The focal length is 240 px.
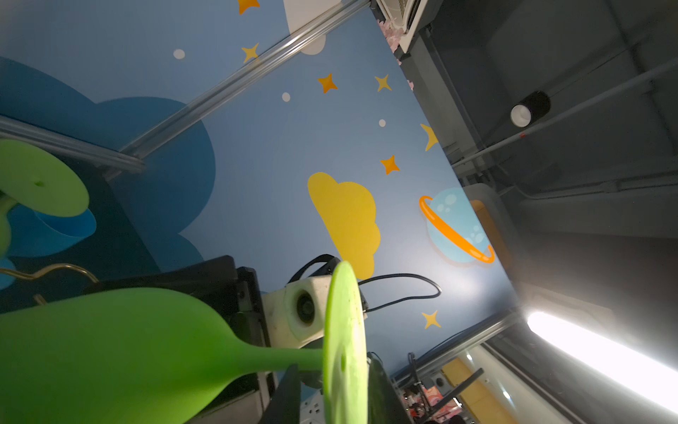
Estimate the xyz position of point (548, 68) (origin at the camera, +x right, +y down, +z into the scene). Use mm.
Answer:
(1973, -1434, 2206)

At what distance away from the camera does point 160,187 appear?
2.464ft

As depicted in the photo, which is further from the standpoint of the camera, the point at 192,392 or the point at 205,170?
the point at 205,170

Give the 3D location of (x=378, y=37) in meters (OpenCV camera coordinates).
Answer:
(0.134, -0.557, 0.722)

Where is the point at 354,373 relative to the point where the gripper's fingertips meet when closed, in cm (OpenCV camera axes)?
(1.0, 0.6, 1.2)

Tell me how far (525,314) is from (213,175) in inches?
40.80

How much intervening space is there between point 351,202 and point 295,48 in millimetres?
454

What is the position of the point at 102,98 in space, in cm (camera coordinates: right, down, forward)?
(-52.5, -29.2, 54.2)

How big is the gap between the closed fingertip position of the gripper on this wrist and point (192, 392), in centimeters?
6.1

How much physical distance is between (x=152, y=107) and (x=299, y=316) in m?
0.76

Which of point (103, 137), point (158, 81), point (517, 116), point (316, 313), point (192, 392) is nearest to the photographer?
point (192, 392)

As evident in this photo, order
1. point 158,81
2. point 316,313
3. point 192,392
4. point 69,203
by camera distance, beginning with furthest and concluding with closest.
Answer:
point 158,81, point 69,203, point 316,313, point 192,392

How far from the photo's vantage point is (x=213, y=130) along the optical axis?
29.06 inches

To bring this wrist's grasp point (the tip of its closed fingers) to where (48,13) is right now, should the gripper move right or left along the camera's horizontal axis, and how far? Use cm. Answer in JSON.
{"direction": "left", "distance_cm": 44.4}

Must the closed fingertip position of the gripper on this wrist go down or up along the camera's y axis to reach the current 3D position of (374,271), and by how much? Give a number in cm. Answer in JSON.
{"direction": "down", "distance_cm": 6.1}

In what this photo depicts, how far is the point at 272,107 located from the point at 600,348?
3.278 feet

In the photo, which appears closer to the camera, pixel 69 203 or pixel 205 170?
pixel 69 203

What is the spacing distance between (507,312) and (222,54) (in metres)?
1.08

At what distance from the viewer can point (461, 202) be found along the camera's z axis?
2.509ft

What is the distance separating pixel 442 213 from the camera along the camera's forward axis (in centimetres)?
76.7

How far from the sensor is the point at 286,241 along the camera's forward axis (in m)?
0.77

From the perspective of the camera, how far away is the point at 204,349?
4.12 inches

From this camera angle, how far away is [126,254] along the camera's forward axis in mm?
635

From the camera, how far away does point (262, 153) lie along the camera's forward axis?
29.37 inches

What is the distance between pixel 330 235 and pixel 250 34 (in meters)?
0.55

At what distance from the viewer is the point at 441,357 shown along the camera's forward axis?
0.76 metres

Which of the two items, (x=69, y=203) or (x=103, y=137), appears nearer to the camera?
(x=69, y=203)
